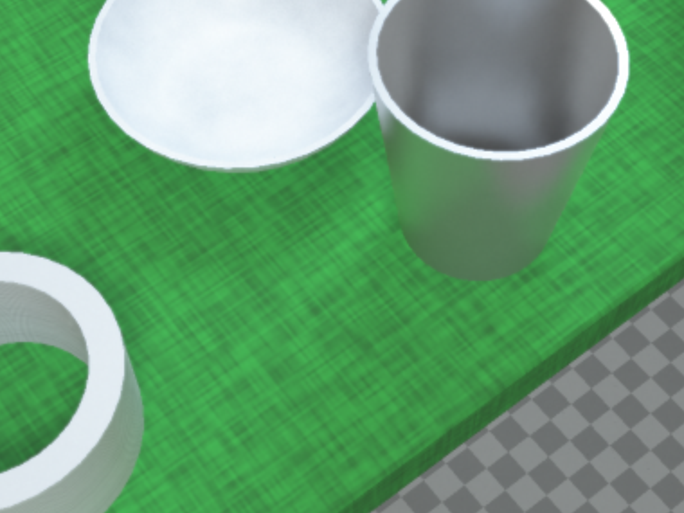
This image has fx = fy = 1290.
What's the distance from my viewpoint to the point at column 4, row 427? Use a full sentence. The distance between the lens and the point at column 4, row 427 is 0.490m.
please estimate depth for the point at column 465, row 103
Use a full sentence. The distance between the lens and the point at column 465, row 103 is 0.525m.
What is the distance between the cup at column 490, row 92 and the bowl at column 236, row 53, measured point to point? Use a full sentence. The cup at column 490, row 92 and the bowl at column 236, row 53 are 0.125m apart.
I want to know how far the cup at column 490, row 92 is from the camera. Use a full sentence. In camera coordinates, the cup at column 490, row 92 has a depth of 0.520m.
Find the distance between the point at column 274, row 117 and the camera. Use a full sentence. The camera depth at the point at column 274, row 117 is 0.559m.
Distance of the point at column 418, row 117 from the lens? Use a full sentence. The distance from the camera to the point at column 418, row 117 is 0.517m.
